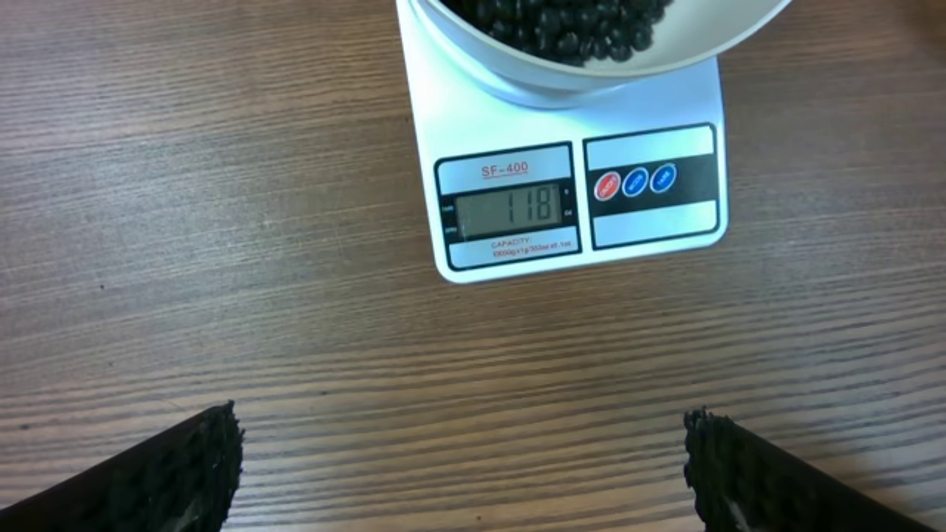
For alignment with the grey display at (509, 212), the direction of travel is right.
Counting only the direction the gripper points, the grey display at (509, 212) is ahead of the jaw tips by 15.4 centimetres.
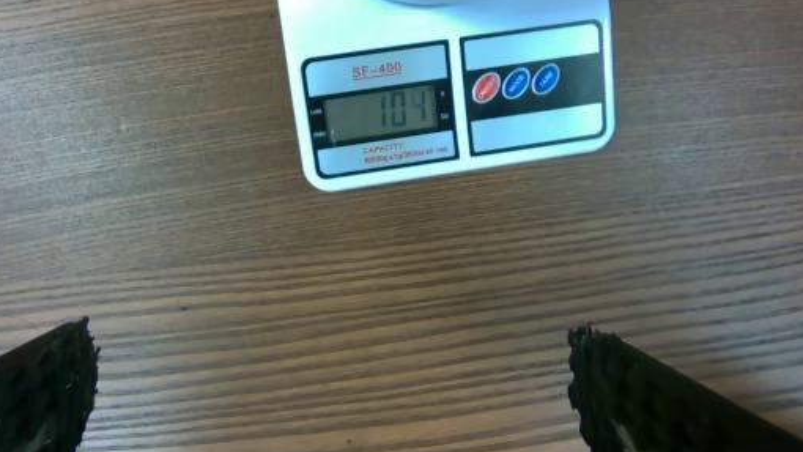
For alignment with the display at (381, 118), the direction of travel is right.
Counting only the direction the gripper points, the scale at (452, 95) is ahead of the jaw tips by 15.9 centimetres.
